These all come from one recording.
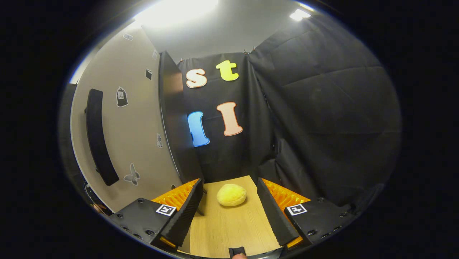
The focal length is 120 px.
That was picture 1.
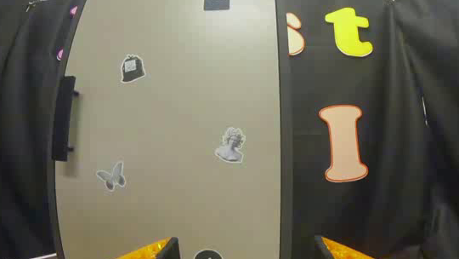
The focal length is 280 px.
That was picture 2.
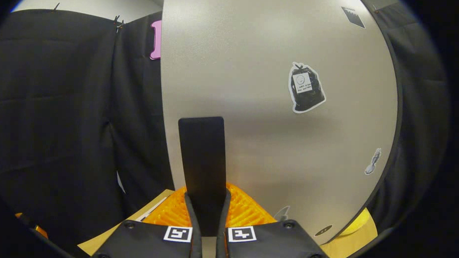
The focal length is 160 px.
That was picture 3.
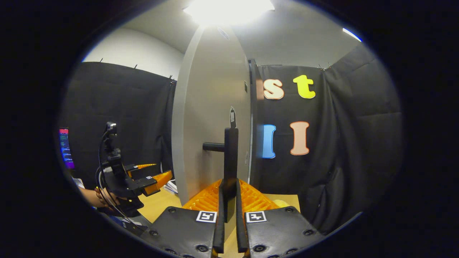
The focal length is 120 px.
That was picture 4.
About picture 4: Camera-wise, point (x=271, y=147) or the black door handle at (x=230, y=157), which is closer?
black door handle at (x=230, y=157)
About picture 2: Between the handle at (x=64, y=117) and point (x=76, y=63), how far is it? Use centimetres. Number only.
10.4
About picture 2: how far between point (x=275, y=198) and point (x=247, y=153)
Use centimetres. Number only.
7.8
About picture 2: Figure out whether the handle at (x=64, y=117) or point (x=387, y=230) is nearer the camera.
handle at (x=64, y=117)
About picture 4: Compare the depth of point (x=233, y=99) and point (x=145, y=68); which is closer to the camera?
point (x=233, y=99)
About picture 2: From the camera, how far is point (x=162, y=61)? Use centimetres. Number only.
37.7
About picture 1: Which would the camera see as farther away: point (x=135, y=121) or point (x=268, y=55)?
point (x=268, y=55)
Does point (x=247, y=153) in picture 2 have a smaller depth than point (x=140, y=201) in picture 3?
Yes
